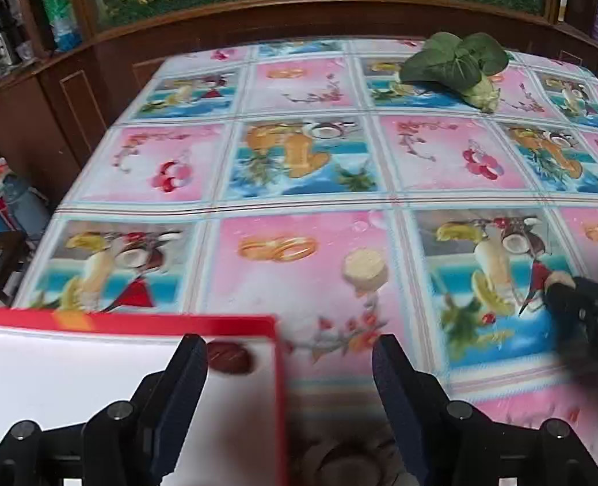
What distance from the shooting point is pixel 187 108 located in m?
0.395

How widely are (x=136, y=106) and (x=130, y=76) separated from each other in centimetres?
97.0

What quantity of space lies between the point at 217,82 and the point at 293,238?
12.11 inches

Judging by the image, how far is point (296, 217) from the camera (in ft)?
0.866

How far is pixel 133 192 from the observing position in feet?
0.968

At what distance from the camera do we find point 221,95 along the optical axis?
414 millimetres

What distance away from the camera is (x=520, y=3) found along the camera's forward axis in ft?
3.069

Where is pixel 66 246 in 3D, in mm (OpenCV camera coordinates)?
(-191, 2, 248)

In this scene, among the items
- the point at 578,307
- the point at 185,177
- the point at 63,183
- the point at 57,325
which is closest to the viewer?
the point at 578,307

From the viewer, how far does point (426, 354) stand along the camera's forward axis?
0.187m

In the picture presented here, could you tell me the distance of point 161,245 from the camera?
255mm

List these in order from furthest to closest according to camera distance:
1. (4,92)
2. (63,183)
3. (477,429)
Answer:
(63,183)
(4,92)
(477,429)

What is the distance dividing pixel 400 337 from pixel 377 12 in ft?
3.845

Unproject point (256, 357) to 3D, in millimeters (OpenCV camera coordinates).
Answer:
(-23, 62, 184)

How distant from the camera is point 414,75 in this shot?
0.389 m

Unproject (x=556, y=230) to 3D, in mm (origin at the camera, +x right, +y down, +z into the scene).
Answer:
(215, -12, 239)

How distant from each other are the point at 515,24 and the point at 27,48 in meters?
1.922

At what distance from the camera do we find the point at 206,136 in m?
0.350

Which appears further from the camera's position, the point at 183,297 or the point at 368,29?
the point at 368,29

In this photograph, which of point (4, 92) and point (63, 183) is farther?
point (63, 183)

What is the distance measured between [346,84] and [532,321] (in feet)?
1.143

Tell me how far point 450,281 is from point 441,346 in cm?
4.9

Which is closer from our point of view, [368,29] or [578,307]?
[578,307]
